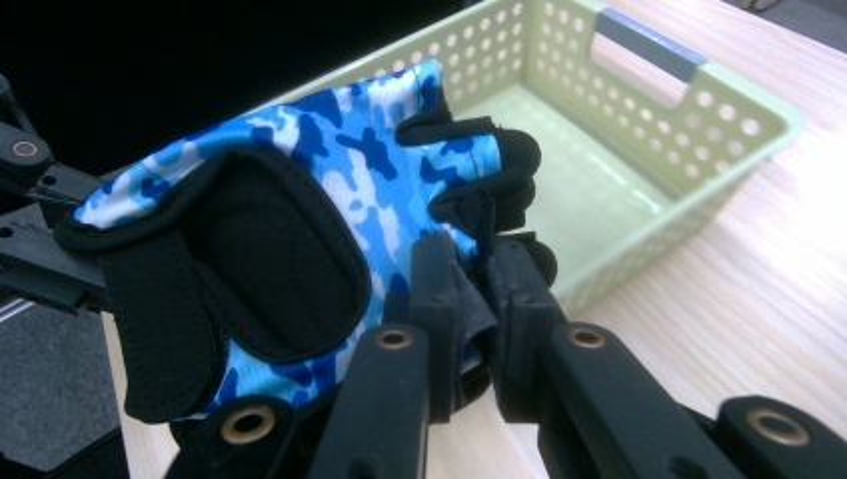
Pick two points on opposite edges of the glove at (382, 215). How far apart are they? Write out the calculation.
Physical span ≈ 11.0 cm
Endpoints: (116, 323), (539, 153)
Span in pixels = √((539 - 116)² + (323 - 153)²) = 456 px
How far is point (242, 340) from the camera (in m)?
0.095
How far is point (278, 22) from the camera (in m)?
0.466
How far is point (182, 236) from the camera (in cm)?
10.7
